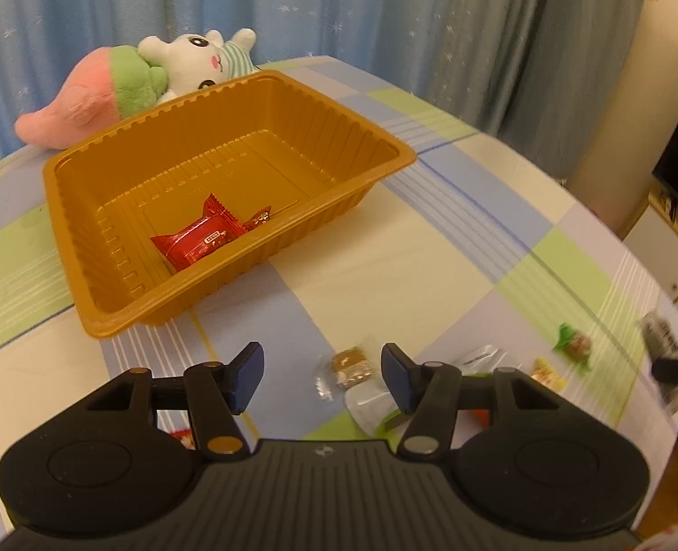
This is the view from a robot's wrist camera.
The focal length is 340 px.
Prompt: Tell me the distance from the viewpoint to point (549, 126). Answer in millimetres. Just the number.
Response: 996

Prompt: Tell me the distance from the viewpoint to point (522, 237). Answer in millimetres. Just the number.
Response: 310

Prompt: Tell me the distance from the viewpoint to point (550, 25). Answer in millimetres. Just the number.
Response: 756

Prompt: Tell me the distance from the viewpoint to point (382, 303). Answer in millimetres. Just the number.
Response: 246

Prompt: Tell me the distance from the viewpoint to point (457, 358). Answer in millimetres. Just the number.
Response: 223

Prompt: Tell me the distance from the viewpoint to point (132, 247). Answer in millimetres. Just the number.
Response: 246

